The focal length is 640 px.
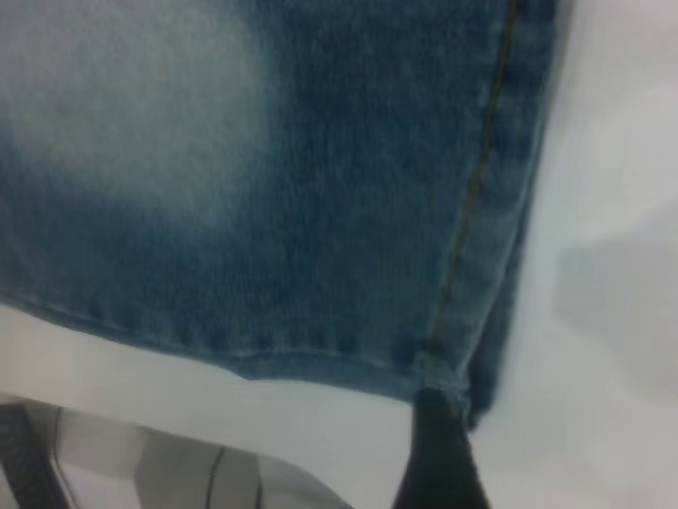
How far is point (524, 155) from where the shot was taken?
0.184 m

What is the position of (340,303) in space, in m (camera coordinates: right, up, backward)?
(0.003, -0.015, -0.227)

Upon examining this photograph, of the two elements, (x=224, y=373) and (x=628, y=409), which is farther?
(x=224, y=373)

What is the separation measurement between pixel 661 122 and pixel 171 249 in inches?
6.84

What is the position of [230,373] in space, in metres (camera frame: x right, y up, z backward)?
(-0.043, -0.047, -0.271)

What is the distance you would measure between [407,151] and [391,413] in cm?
9.4

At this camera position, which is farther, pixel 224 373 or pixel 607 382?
pixel 224 373

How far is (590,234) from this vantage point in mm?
188

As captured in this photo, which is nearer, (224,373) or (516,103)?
(516,103)

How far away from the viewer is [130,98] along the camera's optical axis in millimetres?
244

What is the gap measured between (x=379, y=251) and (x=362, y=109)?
0.152ft

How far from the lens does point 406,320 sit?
0.215 metres

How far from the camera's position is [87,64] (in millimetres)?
251

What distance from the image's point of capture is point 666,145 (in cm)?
17.3

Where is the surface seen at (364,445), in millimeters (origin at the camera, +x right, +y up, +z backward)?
(12, -69, -242)

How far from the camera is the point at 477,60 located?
18.2 cm

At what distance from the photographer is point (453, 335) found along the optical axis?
208mm

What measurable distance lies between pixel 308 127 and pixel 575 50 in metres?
0.082

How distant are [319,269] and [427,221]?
4.5 cm

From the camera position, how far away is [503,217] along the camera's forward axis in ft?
0.628

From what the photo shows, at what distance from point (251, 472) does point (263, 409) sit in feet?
0.140
